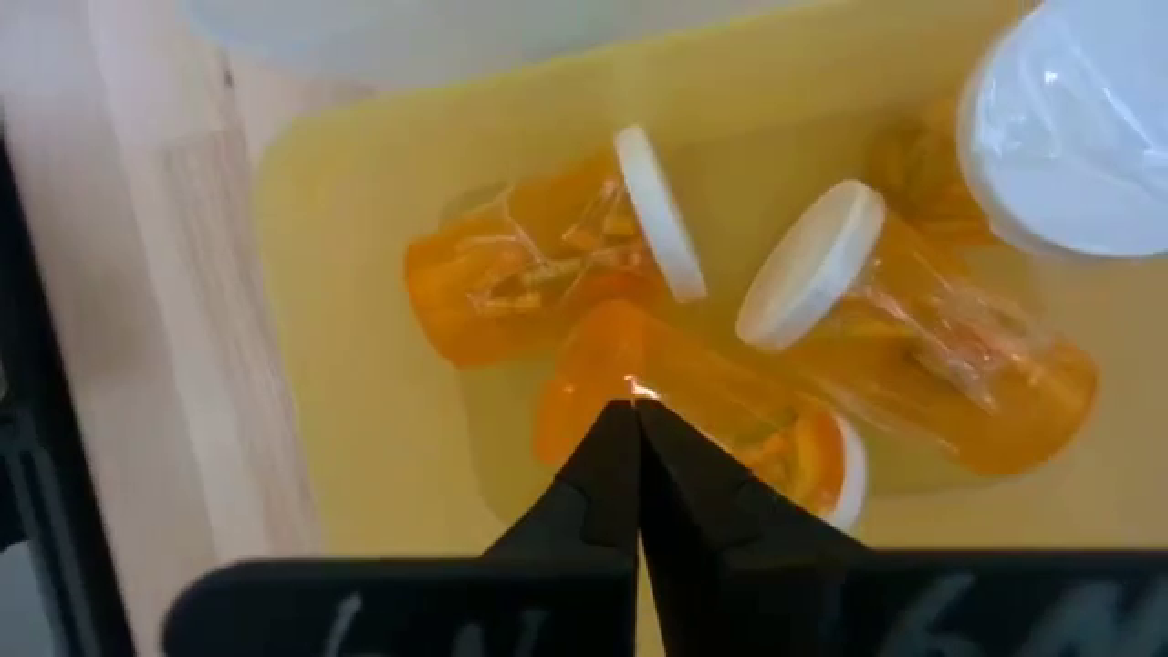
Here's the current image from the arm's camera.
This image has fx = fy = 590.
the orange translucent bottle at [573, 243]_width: 40 mm
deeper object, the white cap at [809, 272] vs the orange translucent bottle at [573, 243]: The orange translucent bottle
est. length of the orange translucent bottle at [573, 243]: 71 mm
